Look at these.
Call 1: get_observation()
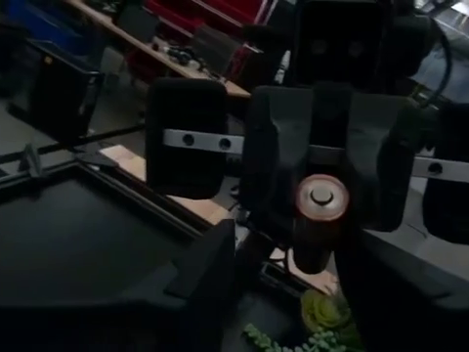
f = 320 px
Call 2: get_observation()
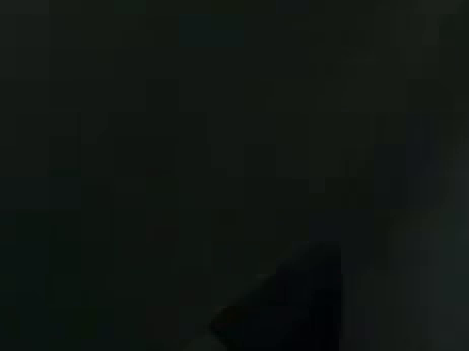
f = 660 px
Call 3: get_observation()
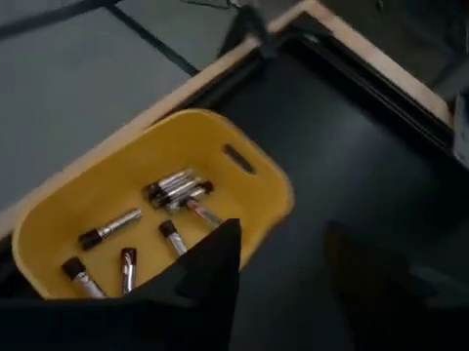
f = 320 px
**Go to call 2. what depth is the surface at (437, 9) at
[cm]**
23.7 centimetres

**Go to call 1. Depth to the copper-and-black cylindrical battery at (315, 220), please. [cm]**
8.5 centimetres

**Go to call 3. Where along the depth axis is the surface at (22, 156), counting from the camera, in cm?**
107.6 centimetres

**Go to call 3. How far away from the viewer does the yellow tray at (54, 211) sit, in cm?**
18.2 centimetres

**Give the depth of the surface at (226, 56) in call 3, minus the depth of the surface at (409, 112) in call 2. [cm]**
14.1 centimetres

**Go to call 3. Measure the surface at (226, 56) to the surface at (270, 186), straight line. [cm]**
19.5 centimetres

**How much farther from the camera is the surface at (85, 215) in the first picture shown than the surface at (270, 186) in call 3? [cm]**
28.6 centimetres

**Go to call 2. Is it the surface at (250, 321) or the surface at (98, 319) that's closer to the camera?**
the surface at (250, 321)

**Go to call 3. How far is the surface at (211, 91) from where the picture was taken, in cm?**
31.5 centimetres

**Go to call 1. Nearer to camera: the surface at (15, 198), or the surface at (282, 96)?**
the surface at (282, 96)

